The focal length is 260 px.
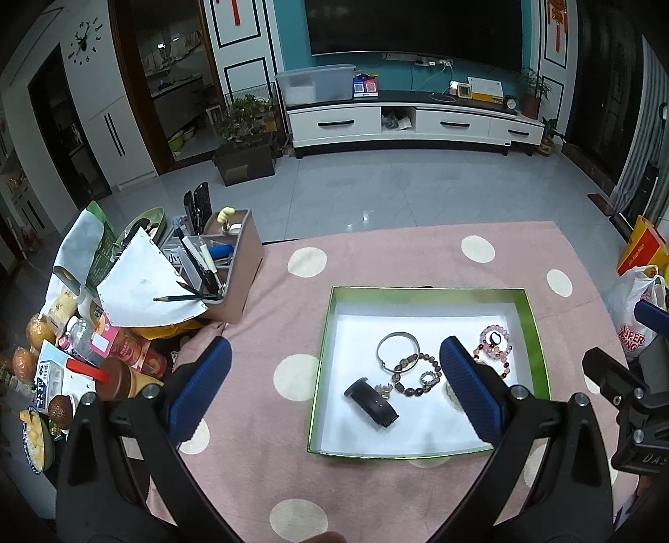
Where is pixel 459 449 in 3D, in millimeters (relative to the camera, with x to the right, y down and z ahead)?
(154, 227, 227)

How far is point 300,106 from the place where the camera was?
140.0 centimetres

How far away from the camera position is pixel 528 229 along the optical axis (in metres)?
0.454

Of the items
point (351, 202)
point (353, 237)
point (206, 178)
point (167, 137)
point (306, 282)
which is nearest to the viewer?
point (306, 282)

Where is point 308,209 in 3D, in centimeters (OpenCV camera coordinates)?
(-13.4, -28.6, 129.5)

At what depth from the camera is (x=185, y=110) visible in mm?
2379

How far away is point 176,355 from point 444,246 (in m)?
0.512

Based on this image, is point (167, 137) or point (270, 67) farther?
point (167, 137)

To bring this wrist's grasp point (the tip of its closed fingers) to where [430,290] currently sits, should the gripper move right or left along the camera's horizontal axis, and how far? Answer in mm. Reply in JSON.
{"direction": "right", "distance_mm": 122}

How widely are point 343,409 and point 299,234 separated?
3.139 ft

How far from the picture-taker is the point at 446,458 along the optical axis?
224mm

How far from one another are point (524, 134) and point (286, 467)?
235.6cm

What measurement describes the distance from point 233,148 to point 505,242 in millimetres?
1607

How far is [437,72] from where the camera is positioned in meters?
1.413

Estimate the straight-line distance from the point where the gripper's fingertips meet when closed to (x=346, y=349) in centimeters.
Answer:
22.6

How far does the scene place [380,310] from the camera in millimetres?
353

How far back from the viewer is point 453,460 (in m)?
0.220

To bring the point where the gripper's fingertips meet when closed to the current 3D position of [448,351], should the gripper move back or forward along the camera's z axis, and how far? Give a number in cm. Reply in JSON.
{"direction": "back", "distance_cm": 3.1}

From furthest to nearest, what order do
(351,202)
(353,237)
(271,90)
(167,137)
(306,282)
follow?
1. (167,137)
2. (271,90)
3. (351,202)
4. (353,237)
5. (306,282)

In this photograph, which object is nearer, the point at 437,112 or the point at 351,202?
the point at 351,202

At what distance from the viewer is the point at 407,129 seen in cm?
155.9

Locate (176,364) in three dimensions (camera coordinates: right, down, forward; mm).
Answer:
(-244, 155, 320)

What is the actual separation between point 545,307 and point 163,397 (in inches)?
19.94

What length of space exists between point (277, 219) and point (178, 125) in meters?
2.377

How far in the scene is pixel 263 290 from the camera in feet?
1.393

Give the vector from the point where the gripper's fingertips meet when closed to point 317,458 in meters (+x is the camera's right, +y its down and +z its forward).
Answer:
(-0.020, 0.201, 0.115)

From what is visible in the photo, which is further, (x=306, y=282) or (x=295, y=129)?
(x=295, y=129)
